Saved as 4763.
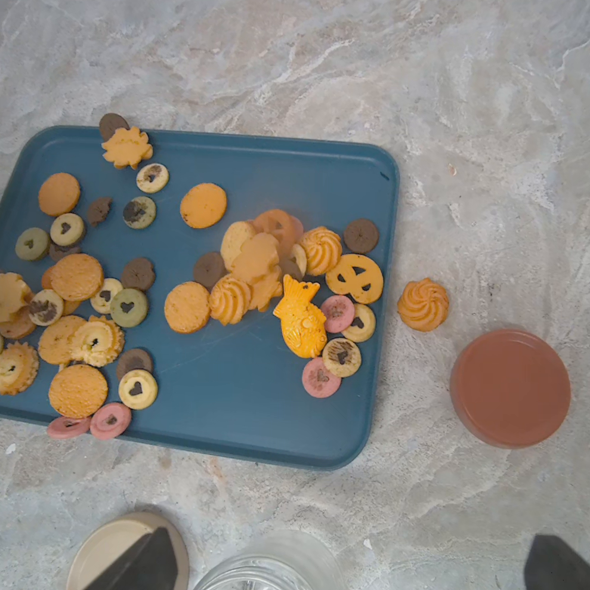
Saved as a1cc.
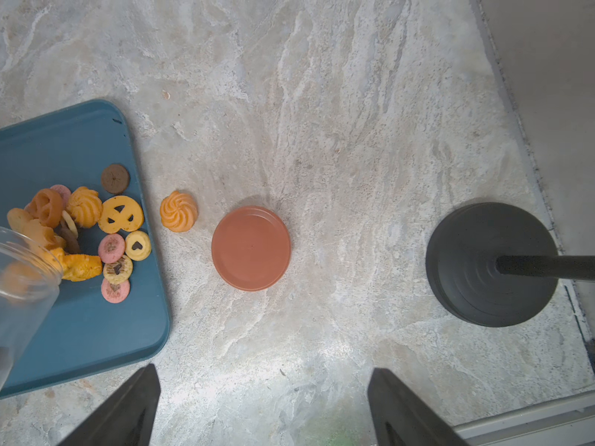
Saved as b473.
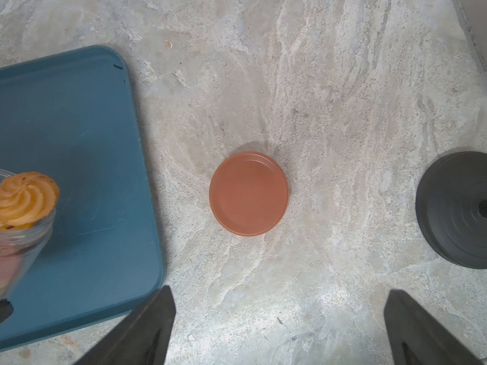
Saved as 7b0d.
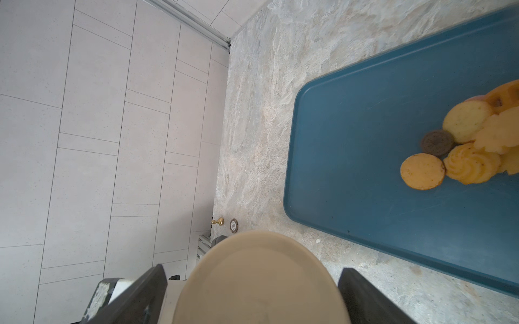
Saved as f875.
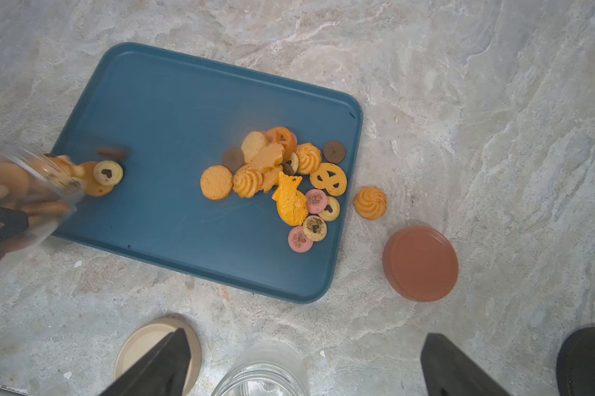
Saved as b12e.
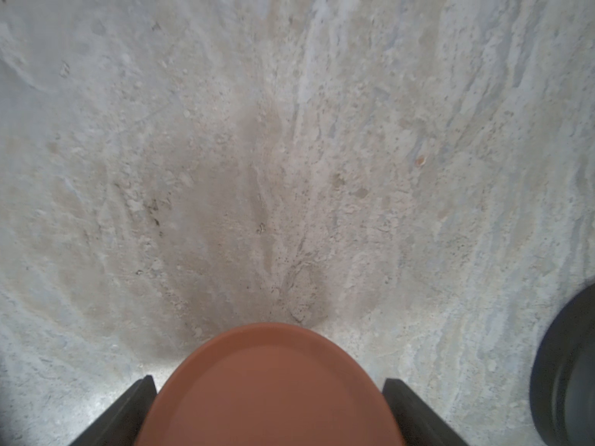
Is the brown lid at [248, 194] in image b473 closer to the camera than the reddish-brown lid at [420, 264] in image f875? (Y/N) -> Y
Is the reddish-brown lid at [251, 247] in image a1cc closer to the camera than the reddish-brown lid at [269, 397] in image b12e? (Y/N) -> N
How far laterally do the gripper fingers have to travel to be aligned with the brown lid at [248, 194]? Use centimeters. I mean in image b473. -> 3.2 to the left
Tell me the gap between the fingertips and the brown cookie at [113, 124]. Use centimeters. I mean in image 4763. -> 44.4
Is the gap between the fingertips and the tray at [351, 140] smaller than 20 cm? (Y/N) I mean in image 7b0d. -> N
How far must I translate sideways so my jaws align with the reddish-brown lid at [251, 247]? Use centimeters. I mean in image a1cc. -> 1.3 to the left
